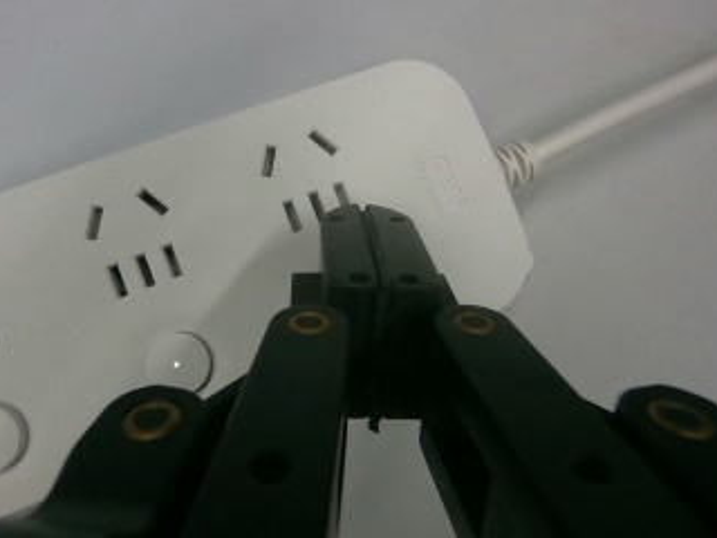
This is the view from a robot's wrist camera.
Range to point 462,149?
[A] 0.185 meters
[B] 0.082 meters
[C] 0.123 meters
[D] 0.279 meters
C
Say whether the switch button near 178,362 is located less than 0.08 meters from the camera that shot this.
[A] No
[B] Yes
A
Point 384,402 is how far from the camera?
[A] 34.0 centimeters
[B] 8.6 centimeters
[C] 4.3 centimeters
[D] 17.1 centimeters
B
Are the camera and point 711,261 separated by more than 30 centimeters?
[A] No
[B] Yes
A
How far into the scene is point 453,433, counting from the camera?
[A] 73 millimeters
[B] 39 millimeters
A
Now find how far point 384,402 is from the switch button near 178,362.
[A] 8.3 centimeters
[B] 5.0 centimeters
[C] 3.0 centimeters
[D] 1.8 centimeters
B
